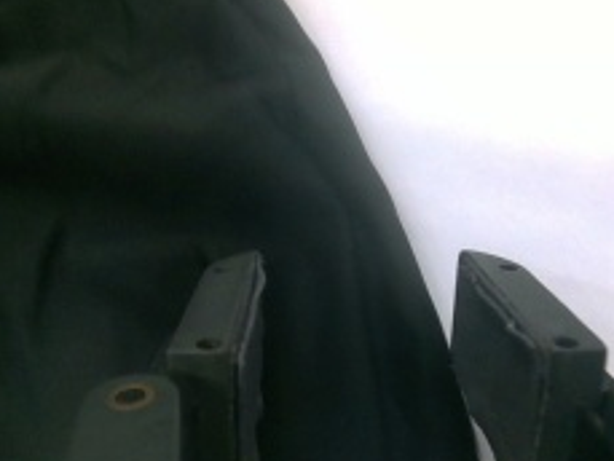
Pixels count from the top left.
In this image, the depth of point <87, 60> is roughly 184mm.
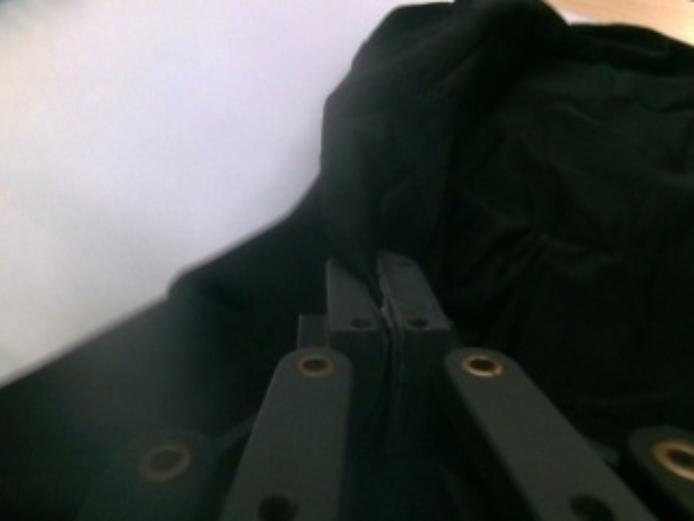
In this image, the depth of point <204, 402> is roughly 145mm.
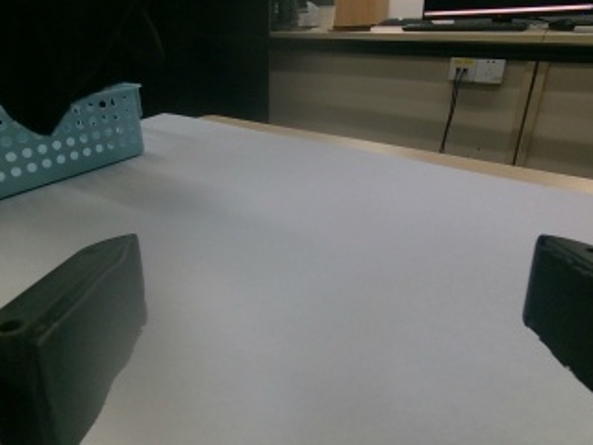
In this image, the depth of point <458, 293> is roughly 253mm.
